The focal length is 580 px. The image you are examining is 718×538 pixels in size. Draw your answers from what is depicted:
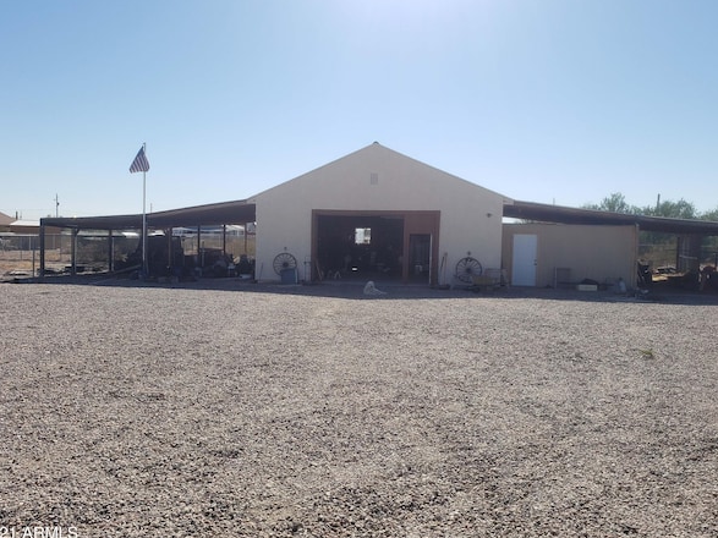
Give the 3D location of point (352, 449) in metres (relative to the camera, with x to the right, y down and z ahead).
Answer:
(-0.05, 1.50, 4.83)

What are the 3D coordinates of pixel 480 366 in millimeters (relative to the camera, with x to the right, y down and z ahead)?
(1674, 1344, 8005)

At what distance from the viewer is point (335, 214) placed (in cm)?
2164

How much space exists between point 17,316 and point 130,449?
8706mm

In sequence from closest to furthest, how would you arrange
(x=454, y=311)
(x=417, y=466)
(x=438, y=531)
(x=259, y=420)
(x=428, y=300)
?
(x=438, y=531) < (x=417, y=466) < (x=259, y=420) < (x=454, y=311) < (x=428, y=300)

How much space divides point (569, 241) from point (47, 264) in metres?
25.9

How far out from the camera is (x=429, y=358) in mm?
8424

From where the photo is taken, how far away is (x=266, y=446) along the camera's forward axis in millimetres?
4851

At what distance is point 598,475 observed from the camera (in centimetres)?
436

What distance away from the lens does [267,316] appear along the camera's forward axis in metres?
12.6

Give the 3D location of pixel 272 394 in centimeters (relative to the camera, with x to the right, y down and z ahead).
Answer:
(-95, 138, 641)

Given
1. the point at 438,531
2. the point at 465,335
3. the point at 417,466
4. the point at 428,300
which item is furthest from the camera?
the point at 428,300

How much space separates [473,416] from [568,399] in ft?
4.46

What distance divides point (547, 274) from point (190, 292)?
41.9ft

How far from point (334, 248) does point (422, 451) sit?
81.2 feet

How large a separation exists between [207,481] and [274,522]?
0.78 m

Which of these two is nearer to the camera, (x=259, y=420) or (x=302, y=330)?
(x=259, y=420)

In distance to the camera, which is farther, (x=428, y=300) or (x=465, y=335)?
(x=428, y=300)

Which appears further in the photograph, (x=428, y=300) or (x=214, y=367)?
(x=428, y=300)

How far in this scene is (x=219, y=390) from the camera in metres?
6.50

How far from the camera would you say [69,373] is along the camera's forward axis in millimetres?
7109

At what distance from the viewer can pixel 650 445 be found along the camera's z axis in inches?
197

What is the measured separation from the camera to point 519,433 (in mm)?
5271
